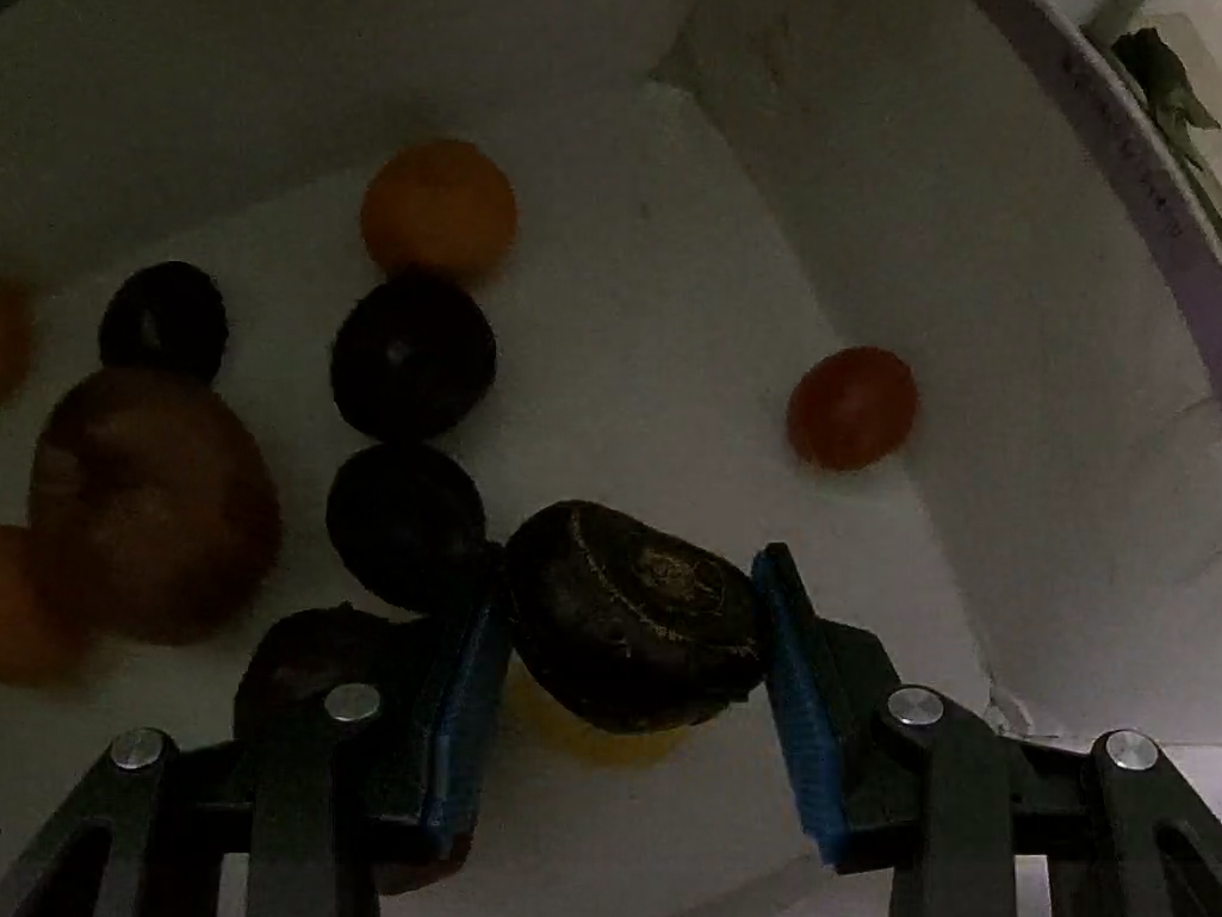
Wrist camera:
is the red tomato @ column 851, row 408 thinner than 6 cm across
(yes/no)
Yes
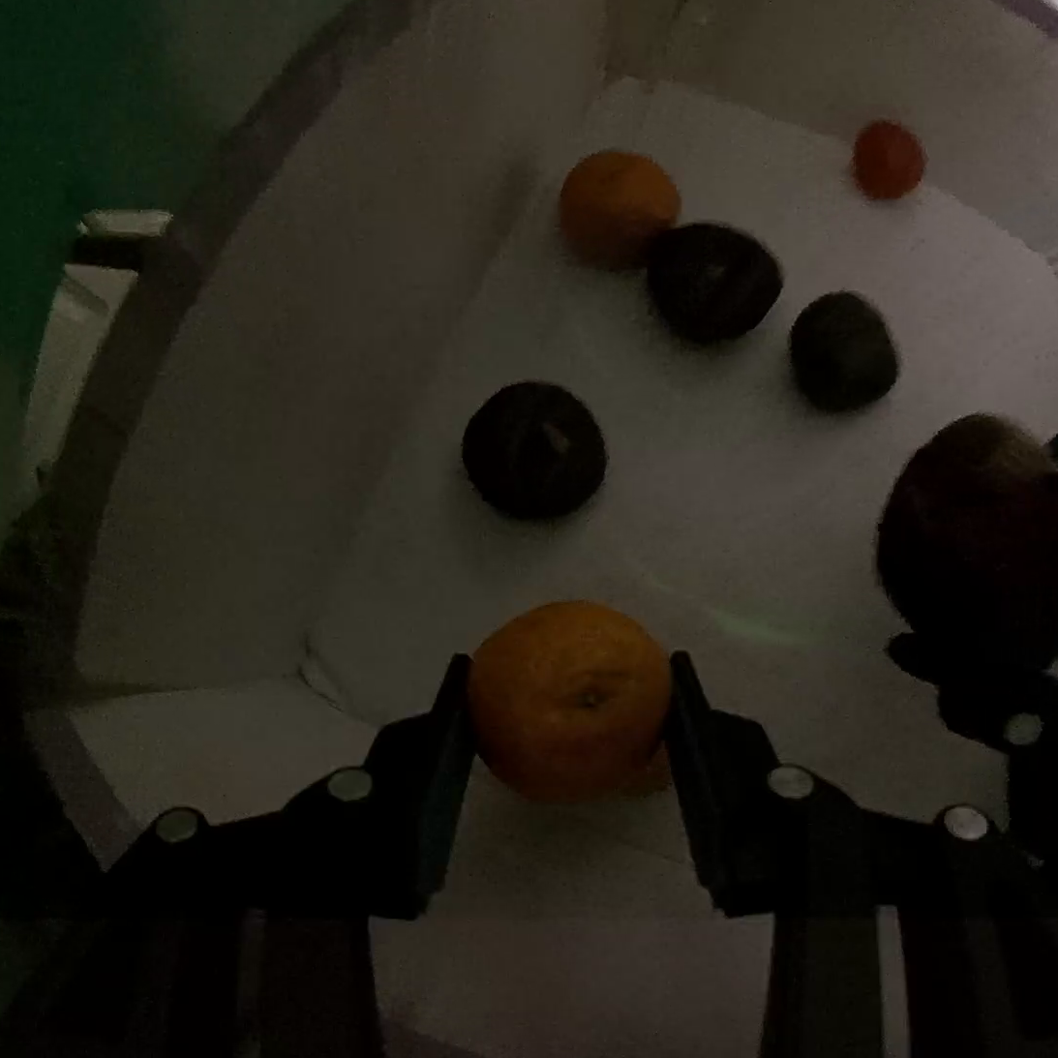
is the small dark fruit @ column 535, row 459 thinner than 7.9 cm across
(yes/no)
Yes
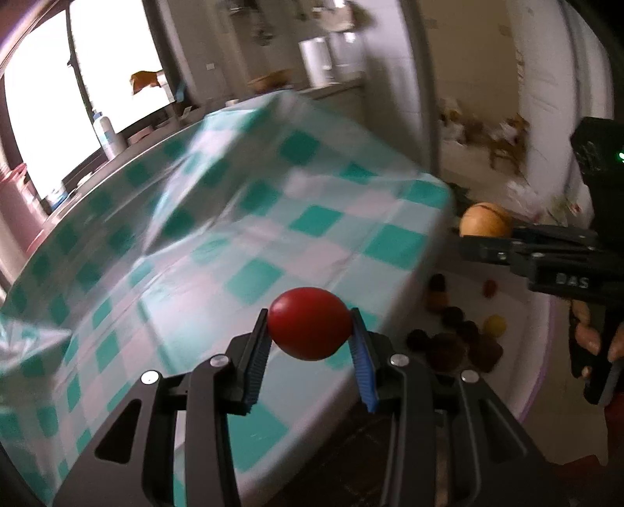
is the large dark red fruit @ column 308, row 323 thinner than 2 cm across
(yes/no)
No
